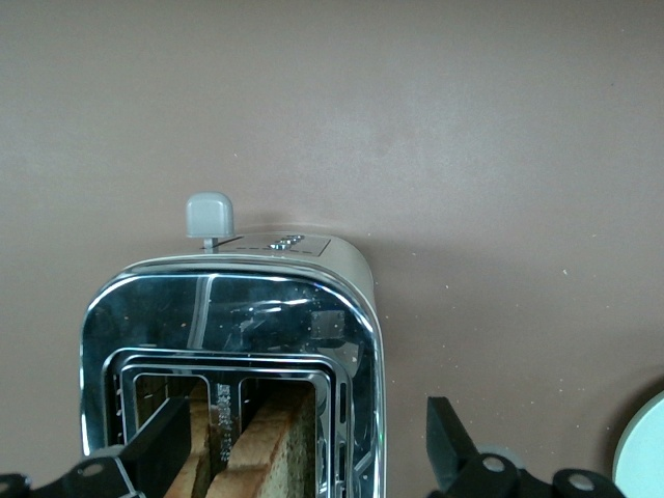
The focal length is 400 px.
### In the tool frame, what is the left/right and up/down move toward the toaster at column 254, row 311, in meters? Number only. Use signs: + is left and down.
[0.027, -0.034]

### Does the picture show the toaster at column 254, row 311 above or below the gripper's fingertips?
above

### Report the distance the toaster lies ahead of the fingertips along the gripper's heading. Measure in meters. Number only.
0.024

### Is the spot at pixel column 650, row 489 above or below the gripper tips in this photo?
below

